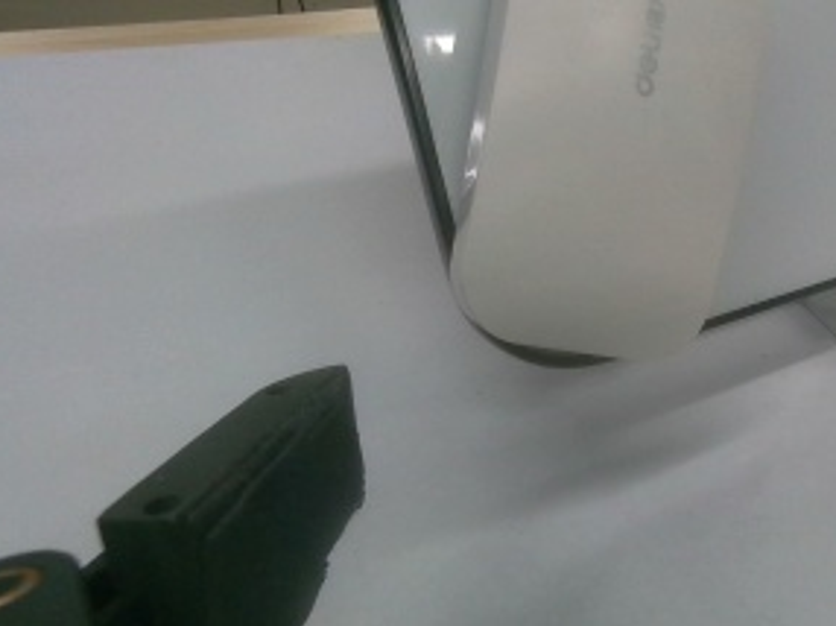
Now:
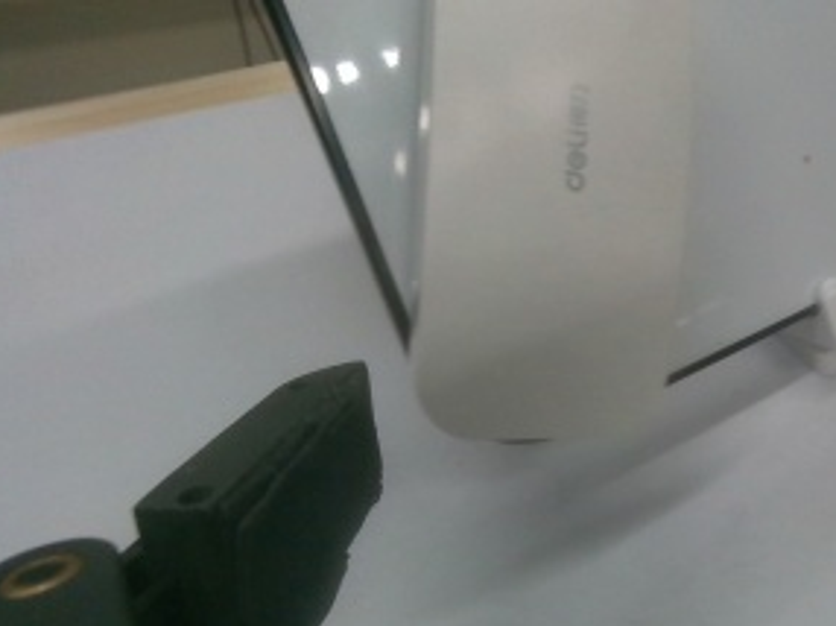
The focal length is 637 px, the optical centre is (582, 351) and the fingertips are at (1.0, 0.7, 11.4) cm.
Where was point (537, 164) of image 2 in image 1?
[610, 61]
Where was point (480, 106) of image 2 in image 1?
out of view
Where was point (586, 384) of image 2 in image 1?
[629, 301]
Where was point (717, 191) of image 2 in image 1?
[771, 141]
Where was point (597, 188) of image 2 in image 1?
[666, 97]
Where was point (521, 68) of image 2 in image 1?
out of view
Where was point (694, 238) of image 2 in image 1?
[743, 184]
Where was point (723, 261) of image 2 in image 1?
[769, 213]
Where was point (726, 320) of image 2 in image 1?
[764, 273]
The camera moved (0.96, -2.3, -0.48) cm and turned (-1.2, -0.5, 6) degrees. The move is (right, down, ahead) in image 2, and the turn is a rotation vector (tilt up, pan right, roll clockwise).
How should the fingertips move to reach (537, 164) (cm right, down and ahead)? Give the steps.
In image 1: (610, 61)
Lens distortion: small
Corrected for the turn = (610, 61) rotated by (1.2, 0.5, -6) degrees = (584, 43)
Disparity in y = 43 − 164 = -121 px
Pixels from centre = 43 − 351 = -308 px
Depth = (focal length × move down − pixels from centre × move ahead) / disparity = (637 × (-2.3) − (-308) × (-0.48)) / (-121) = (-1465.1 − 147.84) / (-121) = -1612.94 / (-121) = 13.3 cm
Right of the camera = (x − centre x) × depth / focal length = (537 − 582) × 13.3 / 637 = -0.9 cm
Down from the camera = (y − centre y) × depth / focal length = (164 − 351) × 13.3 / 637 = -3.9 cm
Offset = (right, down, depth) − fingertips = (-0.9, -3.9, 13.3) − (1.0, 0.7, 11.4) = (-1.9, -4.6, 1.9) cm
Between the fingers? no
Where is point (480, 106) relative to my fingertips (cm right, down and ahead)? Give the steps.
In image 1: out of view, so can't triangulate
Depth by eye ≈ 13.1 cm
Right of the camera = (x − centre x) × depth / focal length = (480 − 582) × 13.1 / 637 = -2.1 cm
Down from the camera = (y − centre y) × depth / focal length = (106 − 351) × 13.1 / 637 = -5.0 cm
Offset = (right, down, depth) − fingertips = (-2.1, -5.0, 13.1) − (1.0, 0.7, 11.4) = (-3.1, -5.7, 1.7) cm
Between the fingers? no
